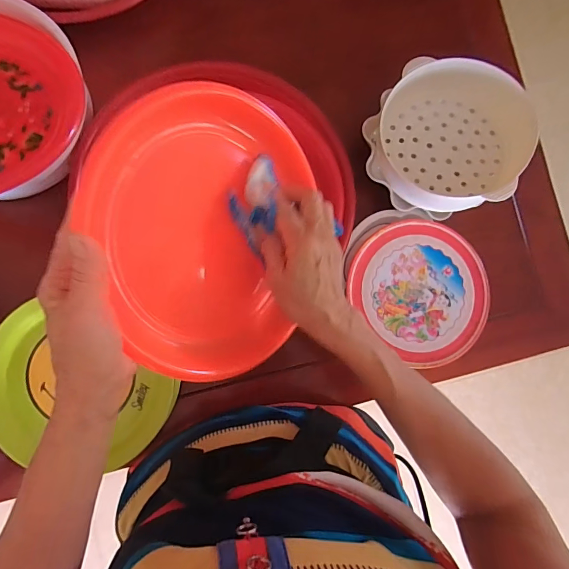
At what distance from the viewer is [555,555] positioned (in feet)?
0.91

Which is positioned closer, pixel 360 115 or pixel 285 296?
pixel 285 296

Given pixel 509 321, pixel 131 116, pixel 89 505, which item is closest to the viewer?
pixel 131 116

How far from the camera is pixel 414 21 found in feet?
1.80

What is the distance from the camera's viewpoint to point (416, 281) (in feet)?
1.52

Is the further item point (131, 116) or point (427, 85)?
point (427, 85)

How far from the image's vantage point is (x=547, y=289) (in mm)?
515

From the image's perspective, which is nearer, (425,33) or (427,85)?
(427,85)

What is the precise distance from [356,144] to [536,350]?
1.215 ft

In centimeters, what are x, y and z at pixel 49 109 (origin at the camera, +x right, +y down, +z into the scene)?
(-24.7, -18.4, 40.4)

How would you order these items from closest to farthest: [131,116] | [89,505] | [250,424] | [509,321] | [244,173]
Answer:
[131,116] → [89,505] → [244,173] → [250,424] → [509,321]

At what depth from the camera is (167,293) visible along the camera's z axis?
1.011 feet

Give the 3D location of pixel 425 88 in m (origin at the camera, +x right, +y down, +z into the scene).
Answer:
(0.176, -0.244, 0.479)

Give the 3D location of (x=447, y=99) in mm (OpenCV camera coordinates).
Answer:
(205, -233, 484)

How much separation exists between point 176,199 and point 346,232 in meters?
0.22

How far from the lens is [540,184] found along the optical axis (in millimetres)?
511

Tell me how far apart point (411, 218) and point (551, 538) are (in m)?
0.33

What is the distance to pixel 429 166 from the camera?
1.561 feet

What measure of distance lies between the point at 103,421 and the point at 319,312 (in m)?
0.18

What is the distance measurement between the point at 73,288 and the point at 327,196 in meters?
0.31

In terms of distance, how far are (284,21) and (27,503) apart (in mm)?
607

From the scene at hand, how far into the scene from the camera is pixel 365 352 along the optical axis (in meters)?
0.32

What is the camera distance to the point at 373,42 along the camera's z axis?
53.7 centimetres
